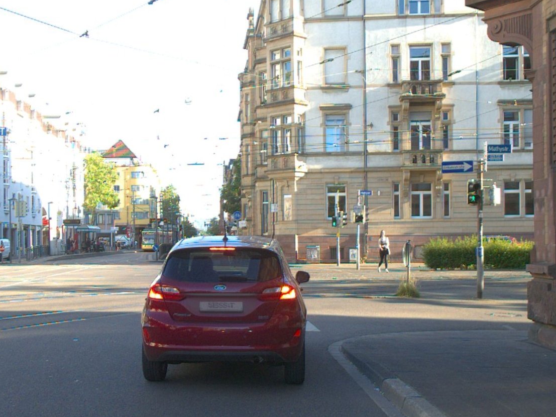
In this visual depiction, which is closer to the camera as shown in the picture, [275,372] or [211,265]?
[211,265]

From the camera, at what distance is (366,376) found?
887 cm

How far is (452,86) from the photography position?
4944 centimetres

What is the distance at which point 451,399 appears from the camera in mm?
7073

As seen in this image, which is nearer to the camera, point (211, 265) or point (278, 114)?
point (211, 265)

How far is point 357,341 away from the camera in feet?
37.2

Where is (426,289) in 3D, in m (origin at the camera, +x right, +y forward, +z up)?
(4.01, 22.25, -2.11)

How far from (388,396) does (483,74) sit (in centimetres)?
4422

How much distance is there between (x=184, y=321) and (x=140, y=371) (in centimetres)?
167

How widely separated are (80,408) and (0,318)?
28.5 feet

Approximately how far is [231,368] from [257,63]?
4913cm

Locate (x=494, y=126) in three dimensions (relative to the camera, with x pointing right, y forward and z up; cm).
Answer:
(1288, 4948, 464)

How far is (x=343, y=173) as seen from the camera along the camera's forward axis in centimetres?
4974

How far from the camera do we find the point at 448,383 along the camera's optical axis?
25.7ft

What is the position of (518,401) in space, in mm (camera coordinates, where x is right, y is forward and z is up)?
(2062, 7082, -1581)

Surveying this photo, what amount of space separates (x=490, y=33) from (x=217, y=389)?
6894 millimetres

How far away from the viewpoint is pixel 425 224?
162ft

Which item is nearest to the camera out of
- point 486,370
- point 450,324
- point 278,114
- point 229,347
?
point 229,347

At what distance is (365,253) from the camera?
49.4m

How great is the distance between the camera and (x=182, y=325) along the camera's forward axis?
760 centimetres

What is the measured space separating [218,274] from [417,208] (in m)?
48.3

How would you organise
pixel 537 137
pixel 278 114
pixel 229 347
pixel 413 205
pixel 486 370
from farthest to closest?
pixel 413 205 → pixel 278 114 → pixel 537 137 → pixel 486 370 → pixel 229 347

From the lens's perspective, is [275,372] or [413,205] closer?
[275,372]
